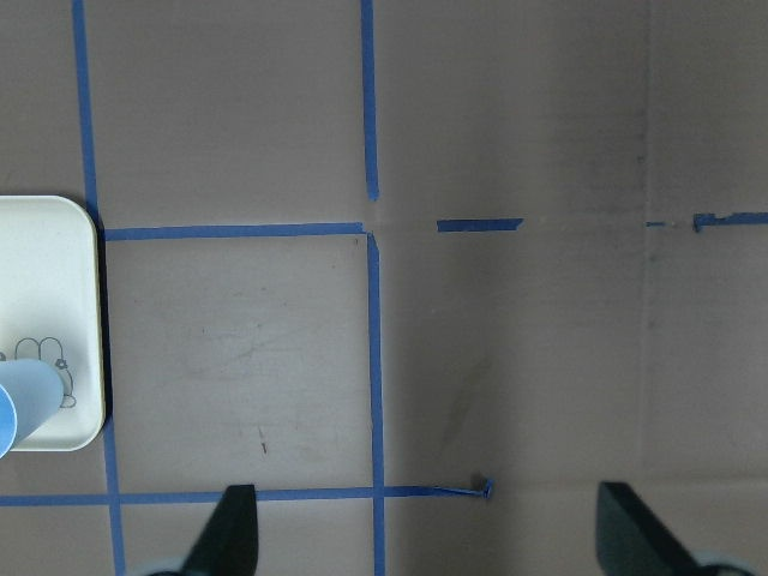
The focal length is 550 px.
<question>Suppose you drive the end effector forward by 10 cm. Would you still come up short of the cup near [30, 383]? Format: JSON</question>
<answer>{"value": true}</answer>
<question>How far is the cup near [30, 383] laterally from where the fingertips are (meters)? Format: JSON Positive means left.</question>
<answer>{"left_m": 0.297}</answer>
